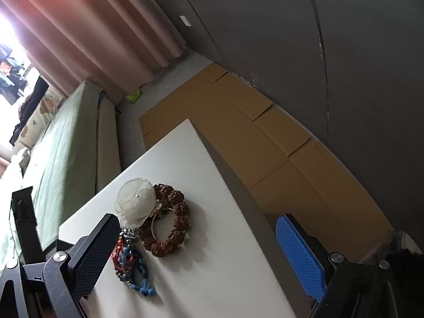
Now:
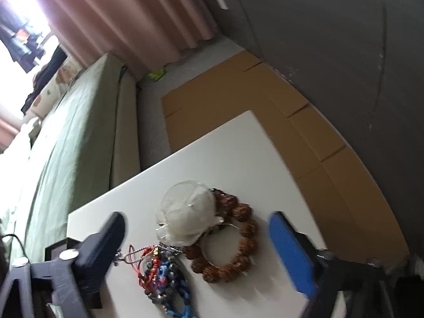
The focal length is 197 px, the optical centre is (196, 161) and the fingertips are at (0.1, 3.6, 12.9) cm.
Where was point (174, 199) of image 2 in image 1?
[126, 193]
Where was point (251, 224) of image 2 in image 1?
[180, 204]
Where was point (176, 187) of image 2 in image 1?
[127, 183]
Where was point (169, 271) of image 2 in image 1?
[128, 250]
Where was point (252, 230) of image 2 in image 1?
[181, 209]
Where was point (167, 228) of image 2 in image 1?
[123, 216]
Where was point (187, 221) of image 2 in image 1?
[136, 209]
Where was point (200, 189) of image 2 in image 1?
[144, 183]
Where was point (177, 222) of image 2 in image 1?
[129, 211]
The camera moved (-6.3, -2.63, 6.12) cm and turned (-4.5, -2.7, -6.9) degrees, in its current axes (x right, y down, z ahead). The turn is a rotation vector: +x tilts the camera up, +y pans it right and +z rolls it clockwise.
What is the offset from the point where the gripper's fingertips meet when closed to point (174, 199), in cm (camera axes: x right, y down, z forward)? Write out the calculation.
In image 1: (126, 193)
Lens distortion: too large to triangulate
Depth by eye ≈ 19.5 cm
Right of the camera = (x - centre x) · depth / focal length = (174 - 196) · 19.5 / 197 = -2.2 cm
Down from the camera = (y - centre y) · depth / focal length = (199 - 161) · 19.5 / 197 = 3.8 cm
From the fingertips = (right, down, depth) - fingertips = (-2.2, 3.8, 19.5) - (0.1, 3.6, 12.9) = (-2.3, 0.2, 6.6) cm
Between the fingers? no
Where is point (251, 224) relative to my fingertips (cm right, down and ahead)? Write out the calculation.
In image 1: (180, 204)
Lens distortion: small
With the camera's turn undone = (180, 204) rotated by (4.5, 2.7, 6.9) degrees = (185, 186)
Disparity in x = 185 - 251 = -66 px
Pixels from centre = 185 - 196 = -11 px
Depth = (focal length · move right - pixels from centre · move ahead) / disparity = (197 · (-6.3) - (-11) · 6.12) / (-66) = (-1241.1 - (-67.32)) / (-66) = -1173.78 / (-66) = 17.8 cm
Right of the camera ≈ 5.3 cm
Down from the camera ≈ 6.1 cm
From the fingertips = (right, down, depth) - fingertips = (5.3, 6.1, 17.8) - (0.1, 3.6, 12.9) = (5.2, 2.5, 4.9) cm
Between the fingers? no
